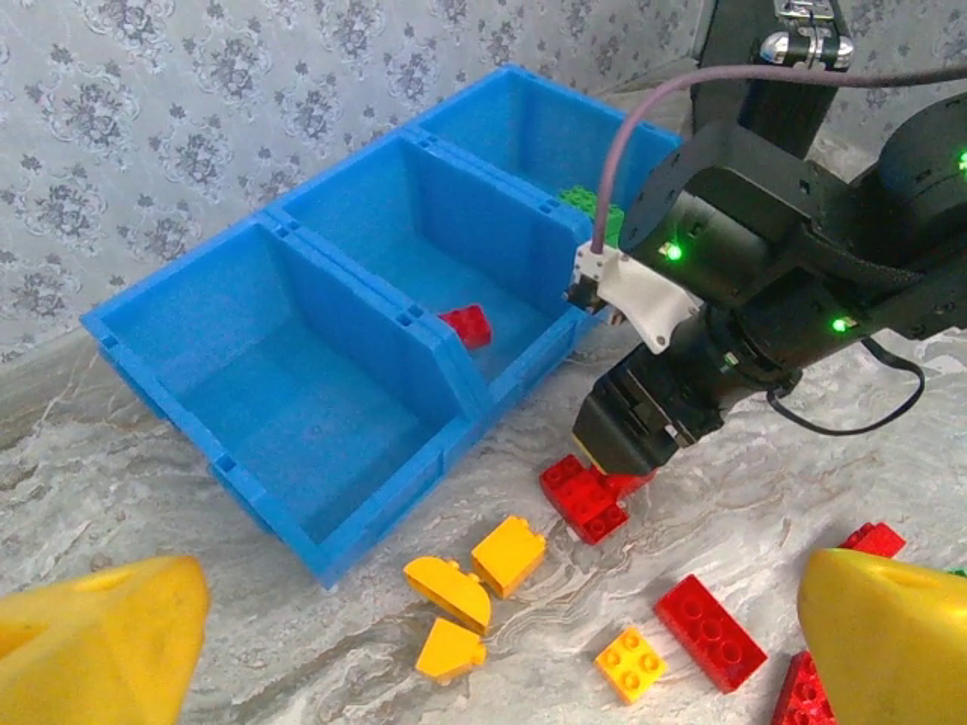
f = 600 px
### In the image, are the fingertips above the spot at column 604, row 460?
No.

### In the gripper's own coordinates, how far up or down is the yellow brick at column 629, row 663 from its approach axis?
0.249 meters down.

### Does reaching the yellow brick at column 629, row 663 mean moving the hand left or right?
Right.

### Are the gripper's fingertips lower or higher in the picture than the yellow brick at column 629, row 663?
Higher.

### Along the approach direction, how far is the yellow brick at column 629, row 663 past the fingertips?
0.178 meters.

